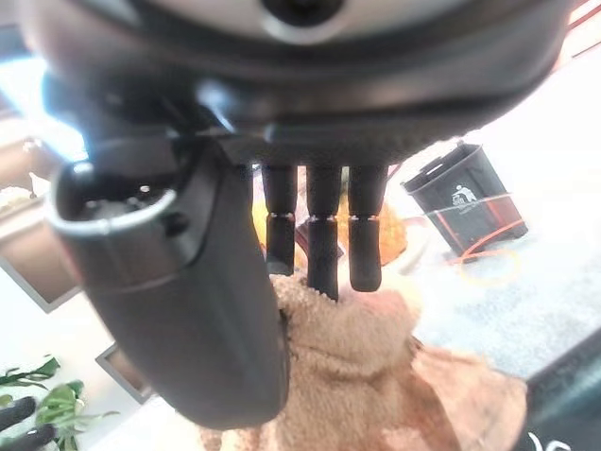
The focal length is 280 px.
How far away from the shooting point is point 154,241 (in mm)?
48

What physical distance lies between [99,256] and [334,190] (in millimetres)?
91

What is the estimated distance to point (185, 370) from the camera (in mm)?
61

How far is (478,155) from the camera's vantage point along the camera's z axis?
72.1cm

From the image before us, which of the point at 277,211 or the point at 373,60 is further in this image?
the point at 277,211

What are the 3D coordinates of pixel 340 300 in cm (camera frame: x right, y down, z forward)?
(1.6, 2.9, 10.8)

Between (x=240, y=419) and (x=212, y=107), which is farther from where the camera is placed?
(x=240, y=419)

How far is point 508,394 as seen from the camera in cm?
12.7

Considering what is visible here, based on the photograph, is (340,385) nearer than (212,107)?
No

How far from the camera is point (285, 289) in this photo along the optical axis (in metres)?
0.10

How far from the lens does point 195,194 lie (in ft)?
0.17

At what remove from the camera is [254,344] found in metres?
0.07

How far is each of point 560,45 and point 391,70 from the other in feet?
0.10

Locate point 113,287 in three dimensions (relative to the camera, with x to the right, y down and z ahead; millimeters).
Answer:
(-33, 11, 50)

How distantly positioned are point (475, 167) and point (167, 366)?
0.84 metres

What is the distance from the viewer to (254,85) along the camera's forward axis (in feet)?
0.16

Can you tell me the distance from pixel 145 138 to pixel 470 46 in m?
0.05
